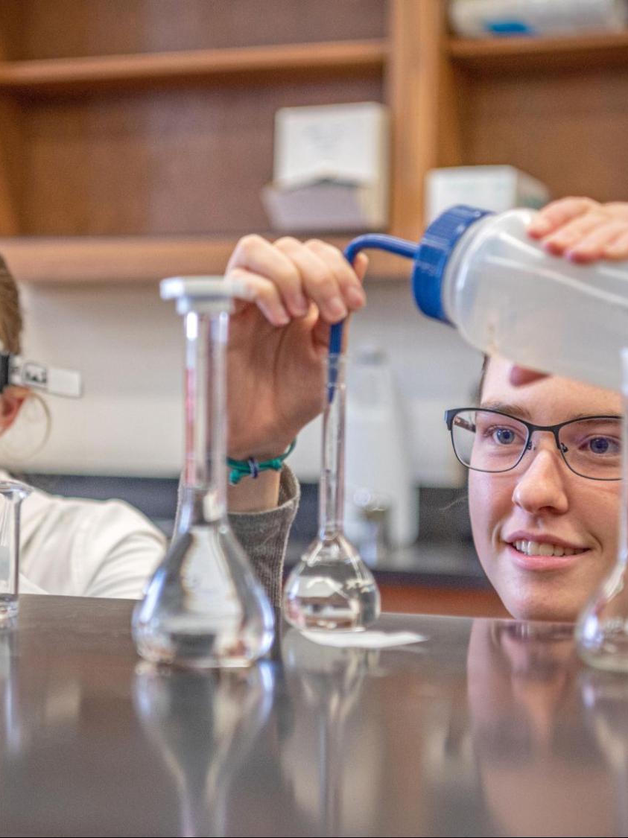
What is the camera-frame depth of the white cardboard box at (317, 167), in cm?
265.4
